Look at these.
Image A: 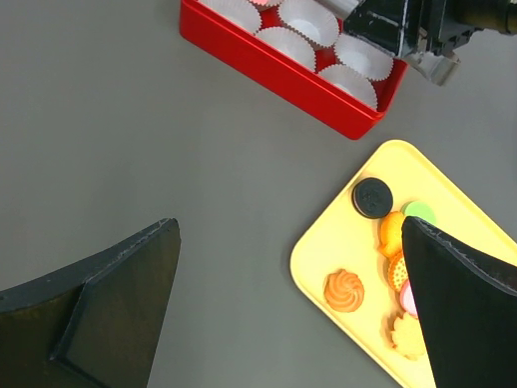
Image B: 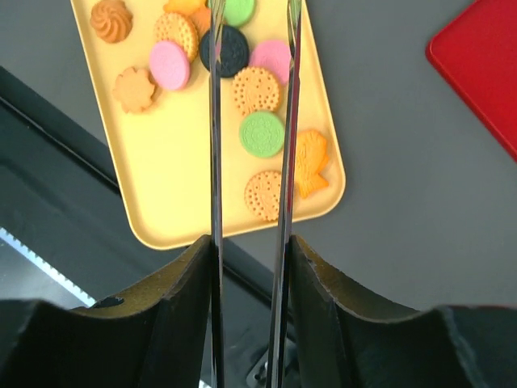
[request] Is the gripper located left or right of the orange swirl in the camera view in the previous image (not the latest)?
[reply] Left.
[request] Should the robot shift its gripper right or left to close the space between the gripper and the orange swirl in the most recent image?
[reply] Left.
